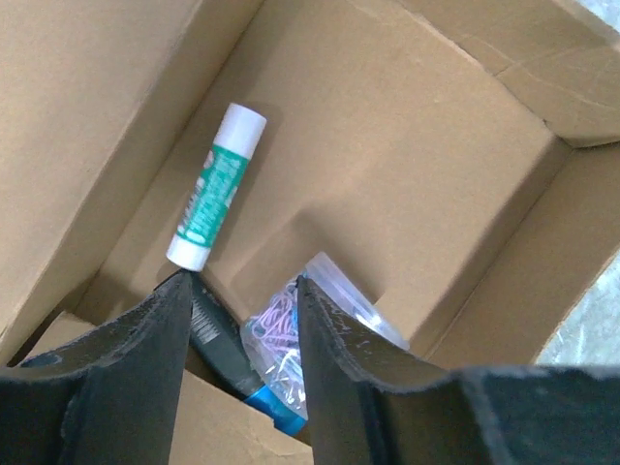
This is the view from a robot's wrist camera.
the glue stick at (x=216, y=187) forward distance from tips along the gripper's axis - 6.1 cm
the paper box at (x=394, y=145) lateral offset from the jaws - 7.4 cm right
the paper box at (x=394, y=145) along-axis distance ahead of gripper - 9.3 cm
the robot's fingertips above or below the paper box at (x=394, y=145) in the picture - Below
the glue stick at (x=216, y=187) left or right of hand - Left
